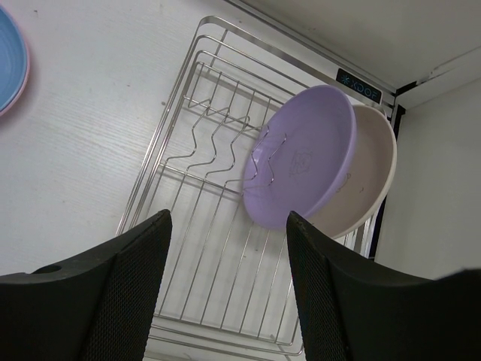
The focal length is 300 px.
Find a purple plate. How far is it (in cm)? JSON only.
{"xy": [297, 165], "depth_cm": 38.8}
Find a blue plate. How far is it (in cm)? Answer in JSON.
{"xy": [13, 60], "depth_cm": 37.6}
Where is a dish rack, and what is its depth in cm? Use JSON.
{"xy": [228, 300], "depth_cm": 44.2}
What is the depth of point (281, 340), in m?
0.466
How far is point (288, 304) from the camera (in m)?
0.476
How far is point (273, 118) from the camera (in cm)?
45.2
